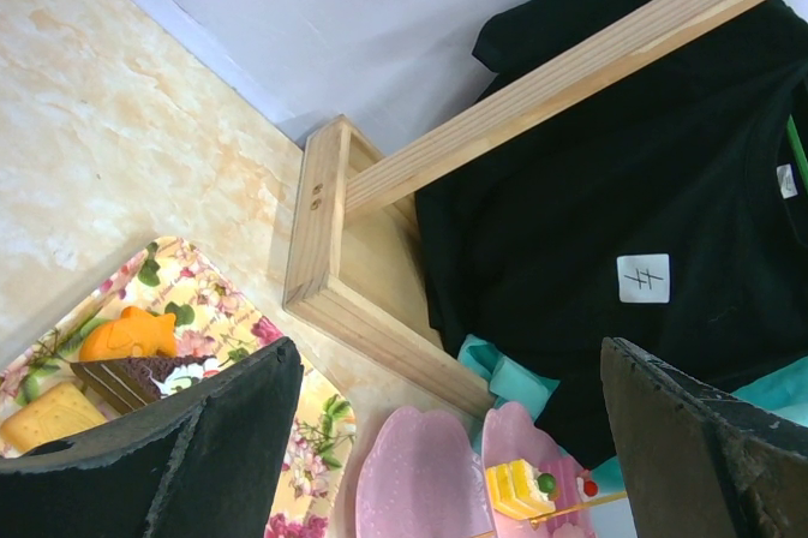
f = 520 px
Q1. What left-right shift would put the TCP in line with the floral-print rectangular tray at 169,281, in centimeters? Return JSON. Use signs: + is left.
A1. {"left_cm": 18.9}

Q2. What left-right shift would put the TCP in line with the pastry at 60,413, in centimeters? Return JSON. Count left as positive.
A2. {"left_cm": 19.2}

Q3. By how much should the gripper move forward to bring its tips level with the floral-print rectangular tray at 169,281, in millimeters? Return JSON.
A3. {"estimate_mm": 143}

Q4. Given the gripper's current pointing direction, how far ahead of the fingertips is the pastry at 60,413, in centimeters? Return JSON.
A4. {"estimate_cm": 3.1}

